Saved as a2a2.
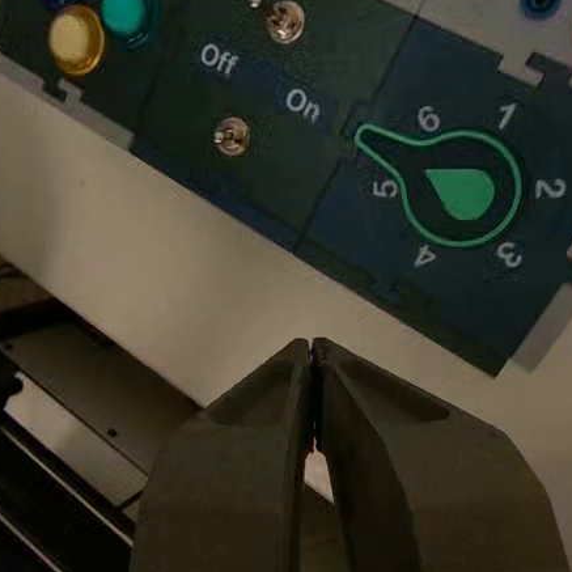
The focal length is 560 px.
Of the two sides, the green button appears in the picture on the right.
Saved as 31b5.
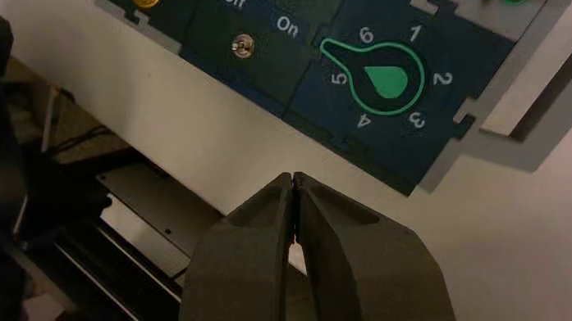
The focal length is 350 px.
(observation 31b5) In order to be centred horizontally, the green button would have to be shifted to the left.
